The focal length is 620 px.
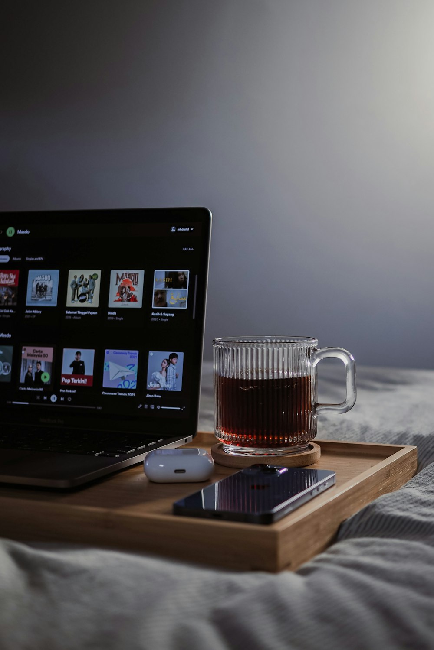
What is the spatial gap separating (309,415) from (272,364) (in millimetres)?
75

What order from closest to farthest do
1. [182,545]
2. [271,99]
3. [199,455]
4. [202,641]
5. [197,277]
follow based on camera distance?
[202,641] < [182,545] < [199,455] < [197,277] < [271,99]

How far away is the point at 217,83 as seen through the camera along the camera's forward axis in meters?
2.42

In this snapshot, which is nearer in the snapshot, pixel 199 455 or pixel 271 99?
pixel 199 455

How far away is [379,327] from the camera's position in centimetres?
236

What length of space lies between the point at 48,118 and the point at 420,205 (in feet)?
5.08

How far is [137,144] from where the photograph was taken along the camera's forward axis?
2.51 meters

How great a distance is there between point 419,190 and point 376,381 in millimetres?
997

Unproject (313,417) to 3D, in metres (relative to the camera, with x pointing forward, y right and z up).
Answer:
(0.73, 0.12, -0.11)

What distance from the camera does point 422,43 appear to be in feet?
7.27

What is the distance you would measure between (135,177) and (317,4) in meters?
0.95

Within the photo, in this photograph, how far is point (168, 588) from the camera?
16.3 inches

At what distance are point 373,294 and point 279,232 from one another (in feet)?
1.45

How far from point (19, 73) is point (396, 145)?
5.04 ft

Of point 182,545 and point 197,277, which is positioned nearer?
point 182,545

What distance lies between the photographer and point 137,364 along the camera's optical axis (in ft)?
2.73

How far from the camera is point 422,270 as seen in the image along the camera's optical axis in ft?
7.52

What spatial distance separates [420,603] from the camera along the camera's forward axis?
0.40 m

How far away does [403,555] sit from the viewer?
18.8 inches

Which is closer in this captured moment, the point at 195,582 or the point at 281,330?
the point at 195,582

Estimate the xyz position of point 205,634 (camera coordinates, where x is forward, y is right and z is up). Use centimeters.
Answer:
(37, -1, -18)

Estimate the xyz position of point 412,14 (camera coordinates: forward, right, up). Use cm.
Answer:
(221, 70, 111)

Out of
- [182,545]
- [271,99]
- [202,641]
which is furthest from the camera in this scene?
[271,99]
